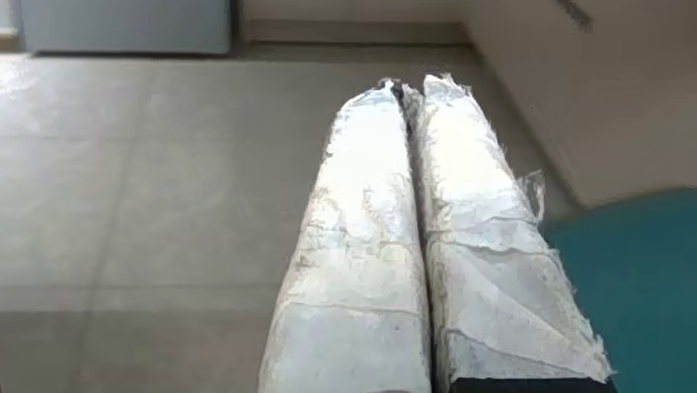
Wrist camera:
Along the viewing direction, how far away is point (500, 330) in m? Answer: 0.09 m
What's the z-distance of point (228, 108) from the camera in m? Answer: 2.25 m
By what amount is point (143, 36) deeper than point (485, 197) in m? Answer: 2.37 m
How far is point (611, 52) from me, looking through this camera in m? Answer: 1.57 m
